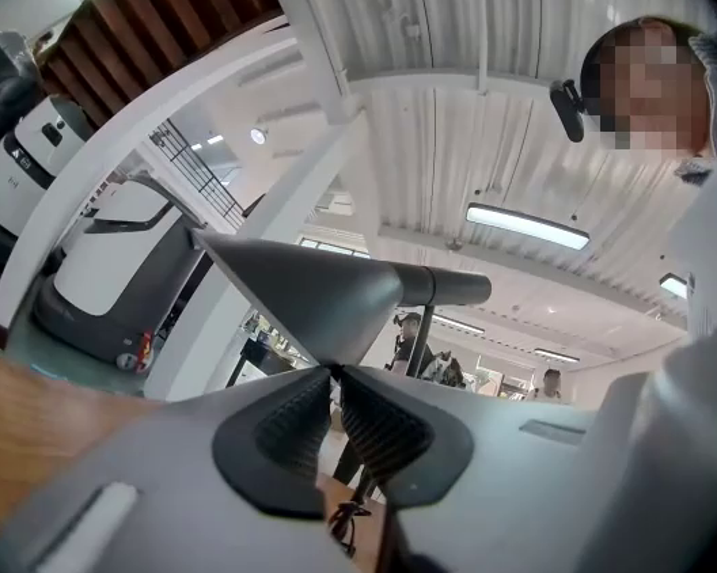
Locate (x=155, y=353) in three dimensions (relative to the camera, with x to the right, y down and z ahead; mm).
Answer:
(-1346, 495, 977)

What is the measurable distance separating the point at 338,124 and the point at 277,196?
36.29 inches

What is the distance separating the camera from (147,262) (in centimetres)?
77.8

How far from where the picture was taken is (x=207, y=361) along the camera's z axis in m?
0.864

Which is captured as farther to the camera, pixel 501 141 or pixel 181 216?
pixel 501 141

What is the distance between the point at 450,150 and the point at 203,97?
680.0cm

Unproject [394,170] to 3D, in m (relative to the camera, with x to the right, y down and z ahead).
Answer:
(0.409, -1.229, 1.995)

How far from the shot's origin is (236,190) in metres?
5.893

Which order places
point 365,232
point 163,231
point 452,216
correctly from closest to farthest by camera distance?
1. point 163,231
2. point 452,216
3. point 365,232

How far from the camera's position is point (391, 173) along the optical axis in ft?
6.700

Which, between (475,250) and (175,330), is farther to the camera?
(475,250)

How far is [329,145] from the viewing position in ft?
4.111

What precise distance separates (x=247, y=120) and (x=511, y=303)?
8091 millimetres

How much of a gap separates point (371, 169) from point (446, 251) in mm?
1402

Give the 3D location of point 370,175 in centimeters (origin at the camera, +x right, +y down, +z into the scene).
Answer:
(15.2, -123.9, 212.1)

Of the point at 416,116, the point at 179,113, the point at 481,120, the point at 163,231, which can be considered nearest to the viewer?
the point at 163,231

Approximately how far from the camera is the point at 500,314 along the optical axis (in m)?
3.760

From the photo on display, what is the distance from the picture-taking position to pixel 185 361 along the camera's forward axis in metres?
0.748

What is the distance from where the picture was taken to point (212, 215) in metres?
5.223

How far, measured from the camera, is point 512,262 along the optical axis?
2289mm

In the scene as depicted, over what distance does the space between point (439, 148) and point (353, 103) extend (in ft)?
2.781

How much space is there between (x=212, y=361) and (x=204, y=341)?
0.149m

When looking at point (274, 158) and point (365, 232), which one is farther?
point (274, 158)
